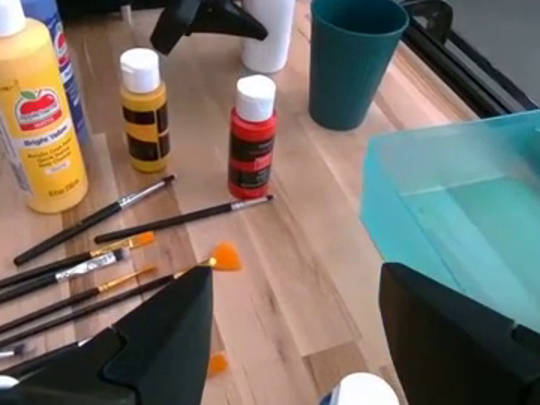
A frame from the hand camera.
Input: Compared with panning right, does panning the camera left carry less or more chance of the yellow bottle at (6, 45) blocking the middle of the view?
[A] more [B] less
Output: [A] more
Input: Which direction word would guide someone correctly about where the yellow bottle at (6, 45) is relative to the red bottle at (254, 114), right or left?
[A] left [B] right
Output: [A] left
